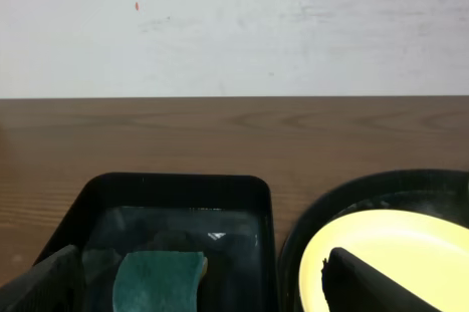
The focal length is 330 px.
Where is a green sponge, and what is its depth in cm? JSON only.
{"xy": [158, 278], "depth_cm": 24.8}
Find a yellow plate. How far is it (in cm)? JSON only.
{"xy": [448, 264], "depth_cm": 27.3}
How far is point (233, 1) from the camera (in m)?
0.530
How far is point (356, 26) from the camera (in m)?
0.530
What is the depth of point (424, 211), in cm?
32.8
